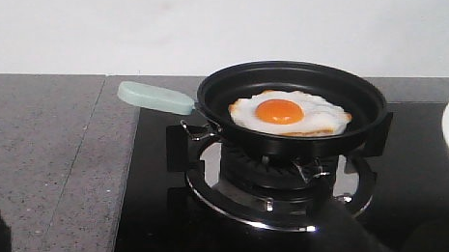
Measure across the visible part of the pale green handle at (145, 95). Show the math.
Actual size ≈ 6.3 cm
Edge pixels: (118, 90), (194, 106)
Apparent size = √((194 − 118)² + (106 − 90)²) = 78 px
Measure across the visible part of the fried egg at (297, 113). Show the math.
Actual size ≈ 10.8 cm
Edge pixels: (229, 110), (350, 116)
Apparent size = √((350 − 229)² + (116 − 110)²) = 121 px
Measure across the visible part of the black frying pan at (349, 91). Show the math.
Actual size ≈ 21.2 cm
Edge pixels: (129, 103), (387, 113)
Apparent size = √((387 − 129)² + (113 − 103)²) = 258 px
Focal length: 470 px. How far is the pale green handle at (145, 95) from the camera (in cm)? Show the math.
Depth = focal length × actual size ÷ apparent size = 470 × 6.3 ÷ 78 = 38.0 cm
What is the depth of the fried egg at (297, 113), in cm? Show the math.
Depth = focal length × actual size ÷ apparent size = 470 × 10.8 ÷ 121 = 42.0 cm
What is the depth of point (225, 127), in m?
0.391
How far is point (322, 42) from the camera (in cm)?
68.5
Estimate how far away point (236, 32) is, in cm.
67.8
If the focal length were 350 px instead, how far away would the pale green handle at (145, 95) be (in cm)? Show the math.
Depth = focal length × actual size ÷ apparent size = 350 × 6.3 ÷ 78 = 28.3 cm
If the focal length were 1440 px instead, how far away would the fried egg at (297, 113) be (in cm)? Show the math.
Depth = focal length × actual size ÷ apparent size = 1440 × 10.8 ÷ 121 = 128.5 cm
